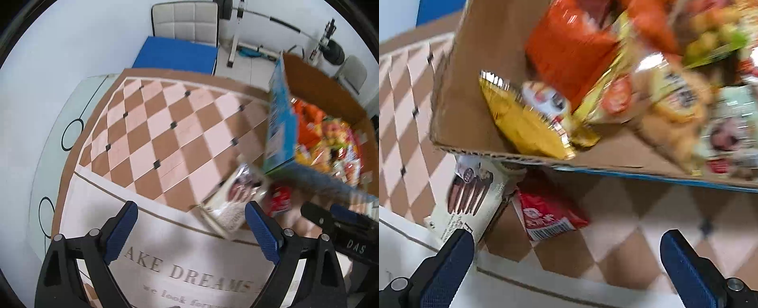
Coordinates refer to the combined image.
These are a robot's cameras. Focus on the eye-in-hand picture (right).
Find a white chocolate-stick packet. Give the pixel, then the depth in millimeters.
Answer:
(468, 204), 219 millimeters

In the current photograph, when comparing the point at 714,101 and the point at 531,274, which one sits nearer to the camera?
the point at 714,101

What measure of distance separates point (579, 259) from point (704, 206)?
0.118 meters

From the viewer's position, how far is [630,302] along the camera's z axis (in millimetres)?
186

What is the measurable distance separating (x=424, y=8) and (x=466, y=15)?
761 millimetres

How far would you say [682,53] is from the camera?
0.631ft

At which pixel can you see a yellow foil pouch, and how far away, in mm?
(523, 122), 165 mm

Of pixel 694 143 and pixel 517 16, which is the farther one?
pixel 517 16

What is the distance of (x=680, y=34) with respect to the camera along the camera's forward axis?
191 millimetres

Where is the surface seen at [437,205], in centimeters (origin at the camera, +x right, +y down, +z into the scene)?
(-13.7, 5.3, 23.1)

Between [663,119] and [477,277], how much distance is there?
23.4 centimetres

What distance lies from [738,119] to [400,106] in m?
0.415

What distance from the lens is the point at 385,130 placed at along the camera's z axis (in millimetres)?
315

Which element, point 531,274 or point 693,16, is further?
point 531,274

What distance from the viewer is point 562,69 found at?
0.180 m

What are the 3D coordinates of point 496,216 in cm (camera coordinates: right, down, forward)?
(-7.0, 6.1, 23.2)

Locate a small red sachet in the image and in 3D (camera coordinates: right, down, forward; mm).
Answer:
[546,212], at (-17, 46, 189)

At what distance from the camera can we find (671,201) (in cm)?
19.3

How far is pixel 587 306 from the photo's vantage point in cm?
19.6

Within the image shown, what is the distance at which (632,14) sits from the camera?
0.178 meters

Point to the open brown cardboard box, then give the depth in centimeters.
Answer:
(504, 23), 18.2 centimeters
